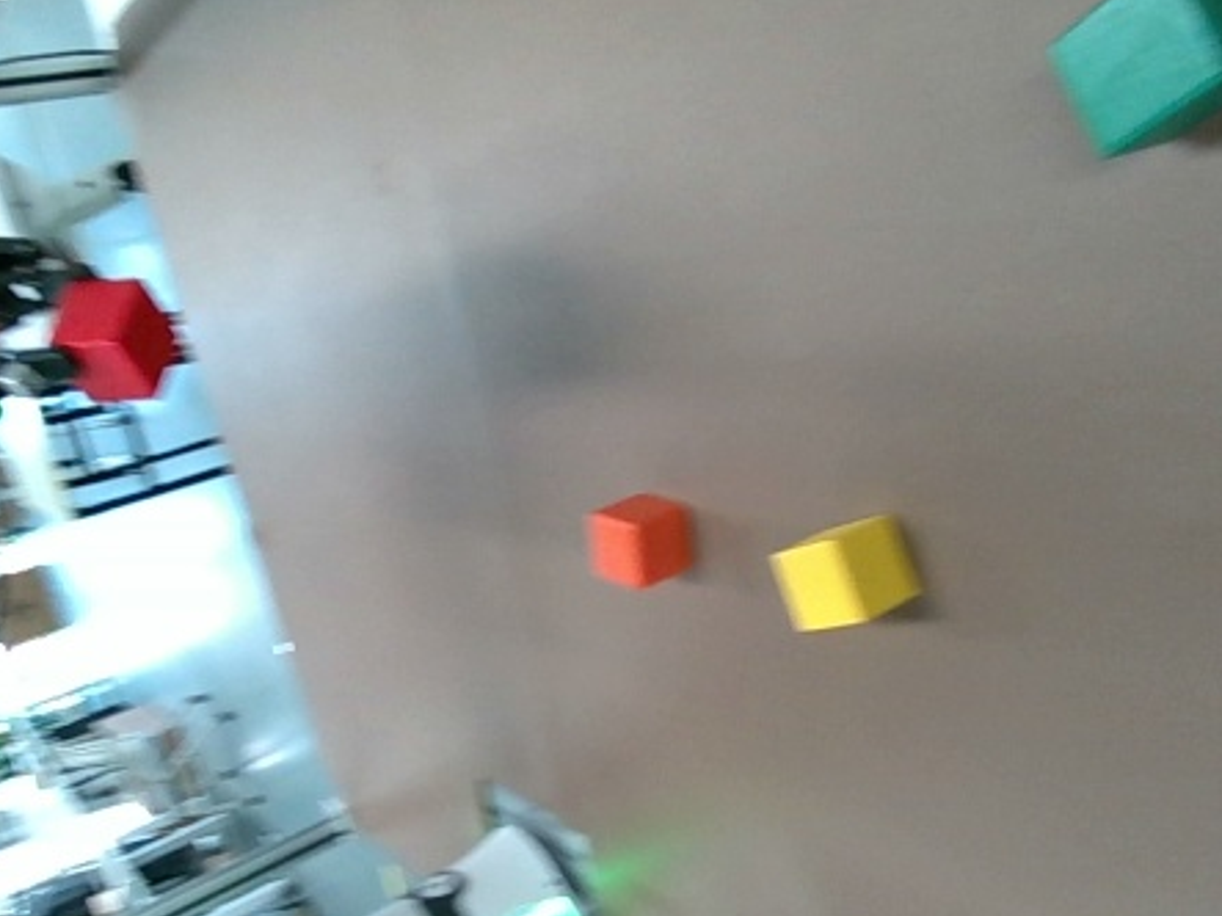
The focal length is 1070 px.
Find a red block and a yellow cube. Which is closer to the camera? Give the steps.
Red block: pixel (641, 536), depth ≈ 73.5 cm
Yellow cube: pixel (842, 578), depth ≈ 58.9 cm
Compare the depths: 58.9 < 73.5
Closer to the camera: yellow cube
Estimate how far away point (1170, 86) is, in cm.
37.1
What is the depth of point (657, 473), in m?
0.766
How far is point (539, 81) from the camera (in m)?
0.724
